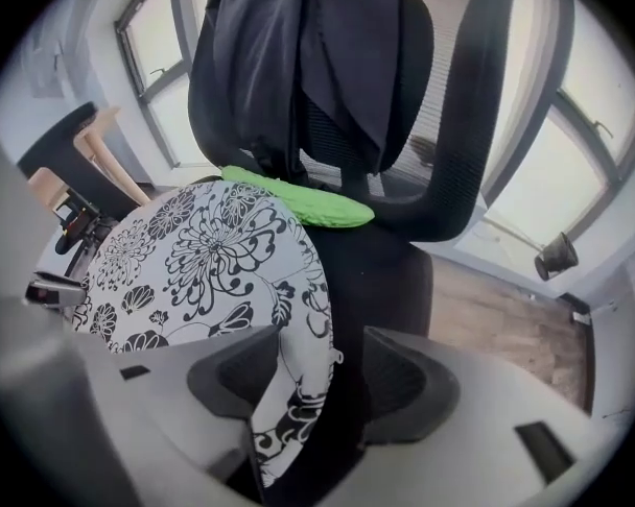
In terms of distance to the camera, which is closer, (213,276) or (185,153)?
(213,276)

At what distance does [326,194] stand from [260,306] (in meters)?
0.127

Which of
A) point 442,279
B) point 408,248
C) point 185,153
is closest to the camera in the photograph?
point 408,248

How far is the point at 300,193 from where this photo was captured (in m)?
0.170

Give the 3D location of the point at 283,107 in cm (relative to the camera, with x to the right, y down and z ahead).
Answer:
(-3.6, -15.5, 12.9)

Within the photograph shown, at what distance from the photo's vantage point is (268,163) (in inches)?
8.00

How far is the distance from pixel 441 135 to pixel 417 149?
0.076 ft

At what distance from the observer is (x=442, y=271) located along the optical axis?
641 mm

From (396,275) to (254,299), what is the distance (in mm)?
135

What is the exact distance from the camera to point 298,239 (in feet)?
0.409

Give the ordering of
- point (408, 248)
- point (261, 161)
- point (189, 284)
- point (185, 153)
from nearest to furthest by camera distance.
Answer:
point (189, 284)
point (408, 248)
point (261, 161)
point (185, 153)

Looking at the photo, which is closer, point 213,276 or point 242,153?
point 213,276

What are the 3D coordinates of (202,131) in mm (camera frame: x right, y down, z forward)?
(-223, -236, 216)

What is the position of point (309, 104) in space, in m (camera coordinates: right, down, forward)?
(-0.007, -0.141, 0.115)

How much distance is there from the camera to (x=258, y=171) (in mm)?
230

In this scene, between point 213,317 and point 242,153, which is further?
point 242,153

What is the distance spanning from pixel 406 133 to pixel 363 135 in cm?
3.6

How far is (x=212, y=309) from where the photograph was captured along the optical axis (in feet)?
0.400

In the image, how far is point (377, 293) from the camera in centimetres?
13.9

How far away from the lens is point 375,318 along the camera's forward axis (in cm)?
12.8

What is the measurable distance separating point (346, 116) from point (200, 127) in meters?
0.299

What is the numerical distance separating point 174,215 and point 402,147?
0.287 m

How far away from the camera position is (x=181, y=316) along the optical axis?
0.120 m
